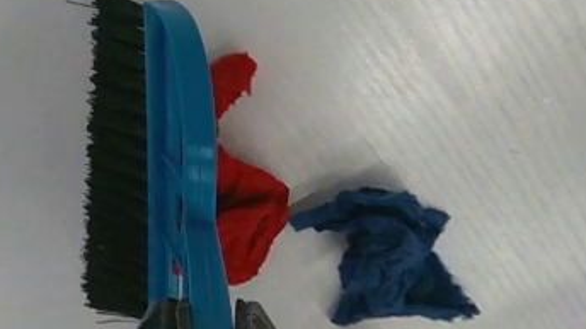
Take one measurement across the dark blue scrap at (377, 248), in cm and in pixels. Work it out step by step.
Actual size ≈ 4.4 cm
Edge pixels: (358, 190), (400, 316)
Apparent size = √((400 - 358)² + (316 - 190)²) = 133 px
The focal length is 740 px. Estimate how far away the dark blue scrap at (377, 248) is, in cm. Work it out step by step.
Distance from the camera = focal length × actual size / apparent size = 740 × 4.4 / 133 = 24.5 cm
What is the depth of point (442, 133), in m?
0.223
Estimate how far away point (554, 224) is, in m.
0.229
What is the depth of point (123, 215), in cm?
22.8
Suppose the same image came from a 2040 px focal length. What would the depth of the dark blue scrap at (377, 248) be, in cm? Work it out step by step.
Distance from the camera = focal length × actual size / apparent size = 2040 × 4.4 / 133 = 67.5 cm
